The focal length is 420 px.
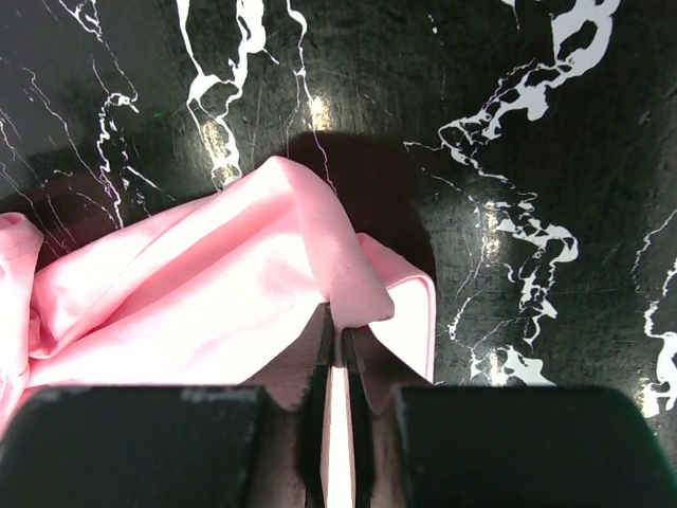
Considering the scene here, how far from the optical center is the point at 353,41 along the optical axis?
0.14m

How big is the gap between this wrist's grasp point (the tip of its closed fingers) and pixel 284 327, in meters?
0.05

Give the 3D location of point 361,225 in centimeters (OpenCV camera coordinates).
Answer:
(0.8, -1.4, 17.7)

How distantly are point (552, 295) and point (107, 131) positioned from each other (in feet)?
0.69

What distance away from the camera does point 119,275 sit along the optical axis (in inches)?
8.84

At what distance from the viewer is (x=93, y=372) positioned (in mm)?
259

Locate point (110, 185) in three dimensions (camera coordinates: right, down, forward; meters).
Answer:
(-0.119, -0.037, 0.211)

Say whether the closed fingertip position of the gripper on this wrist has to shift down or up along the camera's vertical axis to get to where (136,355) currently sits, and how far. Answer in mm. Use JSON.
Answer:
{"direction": "down", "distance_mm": 36}

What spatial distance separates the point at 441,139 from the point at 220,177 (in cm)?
9.9

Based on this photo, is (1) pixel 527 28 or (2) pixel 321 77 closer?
(1) pixel 527 28

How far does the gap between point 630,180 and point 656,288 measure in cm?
4.6

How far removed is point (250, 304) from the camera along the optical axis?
0.615 ft

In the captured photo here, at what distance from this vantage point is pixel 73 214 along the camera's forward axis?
23.2cm

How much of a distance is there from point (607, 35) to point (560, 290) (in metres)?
0.09

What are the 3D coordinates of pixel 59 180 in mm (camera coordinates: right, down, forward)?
(-153, -42, 221)

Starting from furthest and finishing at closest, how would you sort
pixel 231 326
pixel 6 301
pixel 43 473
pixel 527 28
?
pixel 6 301, pixel 231 326, pixel 527 28, pixel 43 473

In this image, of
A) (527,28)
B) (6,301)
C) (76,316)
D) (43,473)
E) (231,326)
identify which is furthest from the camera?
(76,316)

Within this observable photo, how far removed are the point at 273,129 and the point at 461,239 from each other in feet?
0.29

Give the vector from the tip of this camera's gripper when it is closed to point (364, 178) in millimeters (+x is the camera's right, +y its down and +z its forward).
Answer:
(10, -51, 15)

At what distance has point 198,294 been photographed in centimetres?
19.6

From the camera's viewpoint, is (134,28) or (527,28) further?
(134,28)

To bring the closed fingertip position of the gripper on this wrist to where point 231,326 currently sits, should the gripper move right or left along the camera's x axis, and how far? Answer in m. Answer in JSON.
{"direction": "left", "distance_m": 0.053}

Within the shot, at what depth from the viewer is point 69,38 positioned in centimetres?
17.1

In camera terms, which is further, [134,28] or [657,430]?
[657,430]

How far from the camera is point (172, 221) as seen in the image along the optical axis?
0.20 meters

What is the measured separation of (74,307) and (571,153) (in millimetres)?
269

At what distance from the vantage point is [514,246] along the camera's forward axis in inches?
6.32
